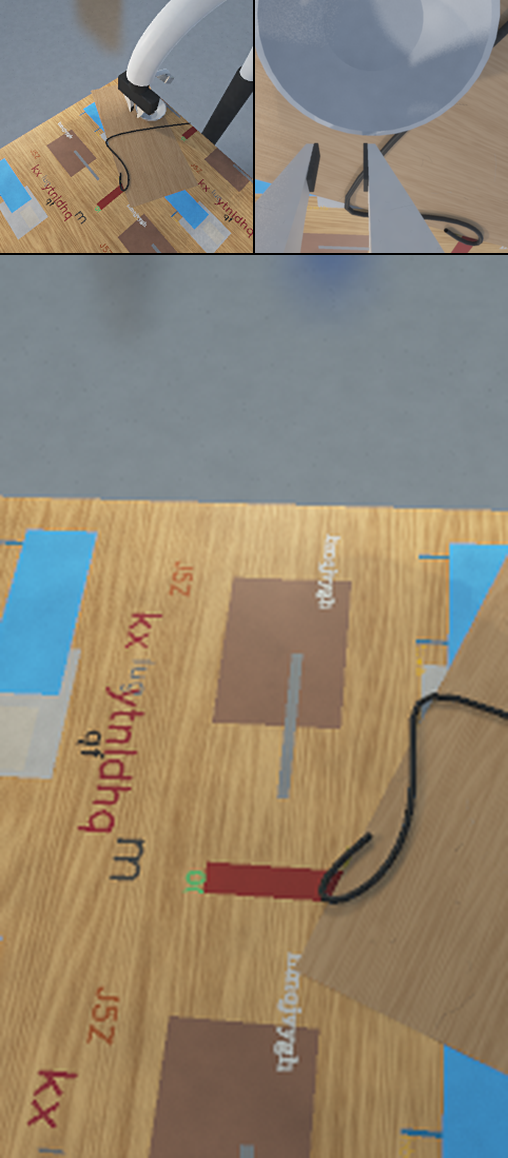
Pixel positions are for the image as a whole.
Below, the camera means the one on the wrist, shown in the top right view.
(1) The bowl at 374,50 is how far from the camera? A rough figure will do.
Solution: It's roughly 13 cm from the lens.
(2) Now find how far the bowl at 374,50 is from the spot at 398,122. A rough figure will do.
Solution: Straight line: 4 cm.
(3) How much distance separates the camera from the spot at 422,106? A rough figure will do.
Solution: Looks like 13 cm.
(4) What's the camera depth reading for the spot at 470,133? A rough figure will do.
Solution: That's 18 cm.
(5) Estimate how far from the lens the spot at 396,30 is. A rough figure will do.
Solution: That's 12 cm.
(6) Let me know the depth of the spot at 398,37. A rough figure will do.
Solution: I'd estimate 12 cm.
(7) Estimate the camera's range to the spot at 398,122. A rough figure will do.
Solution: It's roughly 13 cm from the lens.
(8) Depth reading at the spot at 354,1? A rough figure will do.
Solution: Approximately 11 cm.
